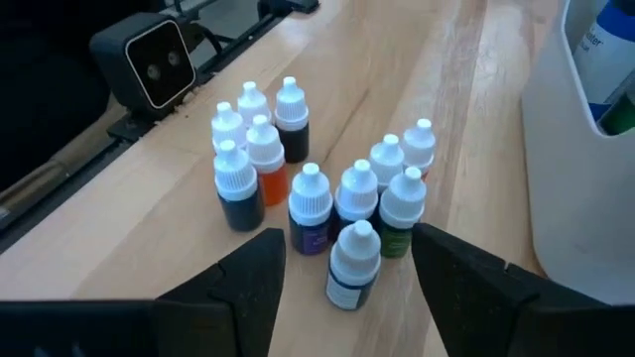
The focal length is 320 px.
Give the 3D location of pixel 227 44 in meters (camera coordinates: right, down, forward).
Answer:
(-0.081, -0.120, 0.282)

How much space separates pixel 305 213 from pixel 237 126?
0.053 meters

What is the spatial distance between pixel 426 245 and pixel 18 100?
1.738 ft

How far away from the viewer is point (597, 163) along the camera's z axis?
0.114m

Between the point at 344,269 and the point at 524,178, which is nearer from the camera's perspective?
the point at 344,269

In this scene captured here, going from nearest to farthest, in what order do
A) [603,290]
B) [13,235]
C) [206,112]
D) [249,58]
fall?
[603,290] < [13,235] < [206,112] < [249,58]

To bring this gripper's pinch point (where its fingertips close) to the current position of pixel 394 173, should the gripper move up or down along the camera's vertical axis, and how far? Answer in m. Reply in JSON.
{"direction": "up", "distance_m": 0.021}

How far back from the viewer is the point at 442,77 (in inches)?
9.83

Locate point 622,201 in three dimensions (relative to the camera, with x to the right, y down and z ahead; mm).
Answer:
(97, 7, 101)

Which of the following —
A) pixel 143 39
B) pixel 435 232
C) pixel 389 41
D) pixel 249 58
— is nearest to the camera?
pixel 435 232

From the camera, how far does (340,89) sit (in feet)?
0.774

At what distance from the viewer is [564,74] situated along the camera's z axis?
15.9 centimetres

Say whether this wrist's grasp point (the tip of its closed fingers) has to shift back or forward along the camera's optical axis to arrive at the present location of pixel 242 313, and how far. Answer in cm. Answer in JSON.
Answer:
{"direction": "back", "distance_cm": 4.6}

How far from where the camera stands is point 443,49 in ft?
0.924

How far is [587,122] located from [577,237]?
1.80 inches

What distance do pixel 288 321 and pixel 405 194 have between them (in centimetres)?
6.8

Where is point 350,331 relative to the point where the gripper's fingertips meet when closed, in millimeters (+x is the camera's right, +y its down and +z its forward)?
(2, 41, 16)

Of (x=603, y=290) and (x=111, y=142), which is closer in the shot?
(x=603, y=290)

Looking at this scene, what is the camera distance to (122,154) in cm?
18.8

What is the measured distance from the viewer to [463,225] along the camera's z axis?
0.159 metres

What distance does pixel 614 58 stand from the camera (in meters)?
0.163

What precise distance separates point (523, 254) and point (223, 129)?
0.150 metres

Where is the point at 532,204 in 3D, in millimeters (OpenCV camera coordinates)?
(111, 13, 164)

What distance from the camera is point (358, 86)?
239mm

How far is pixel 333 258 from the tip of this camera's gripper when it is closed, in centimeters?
1.1

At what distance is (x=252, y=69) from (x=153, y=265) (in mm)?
168

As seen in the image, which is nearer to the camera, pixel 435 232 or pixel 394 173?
pixel 435 232
